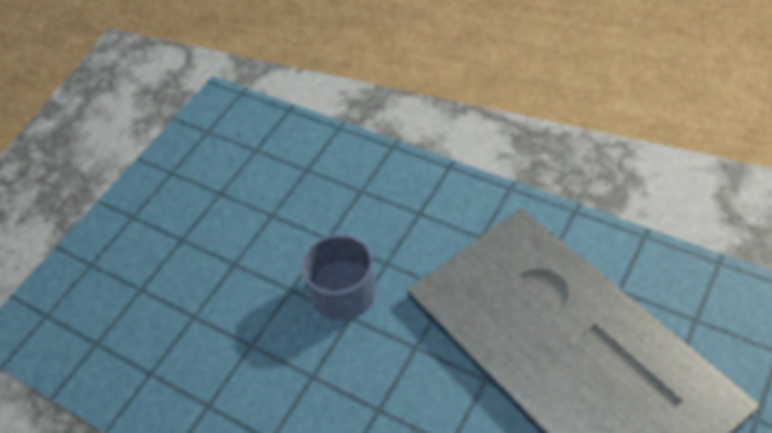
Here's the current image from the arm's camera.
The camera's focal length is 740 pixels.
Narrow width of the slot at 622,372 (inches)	1.0
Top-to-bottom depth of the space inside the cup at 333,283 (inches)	1.1
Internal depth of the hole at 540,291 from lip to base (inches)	0.2
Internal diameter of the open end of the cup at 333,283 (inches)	1.7
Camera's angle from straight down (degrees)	38
